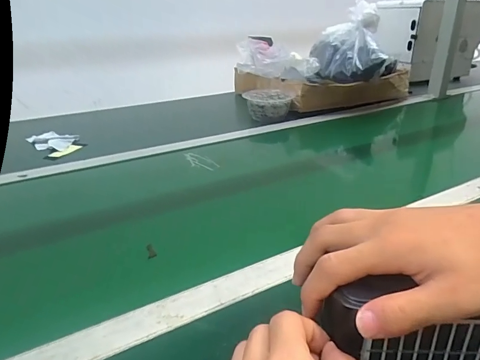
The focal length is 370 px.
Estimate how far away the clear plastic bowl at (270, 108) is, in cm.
102.6
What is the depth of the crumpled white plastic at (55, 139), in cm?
81.0
